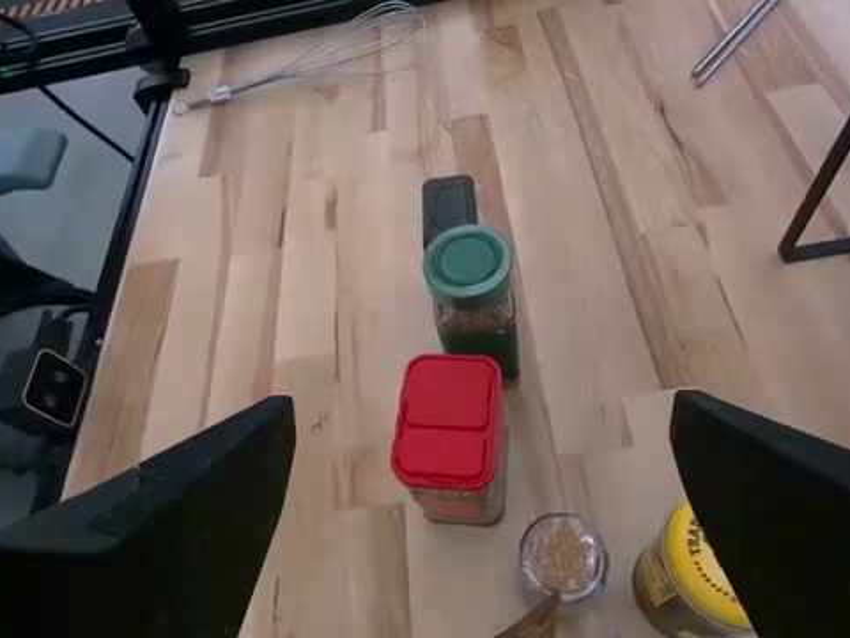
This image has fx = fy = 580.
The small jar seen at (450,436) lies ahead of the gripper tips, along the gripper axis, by 13 centimeters.
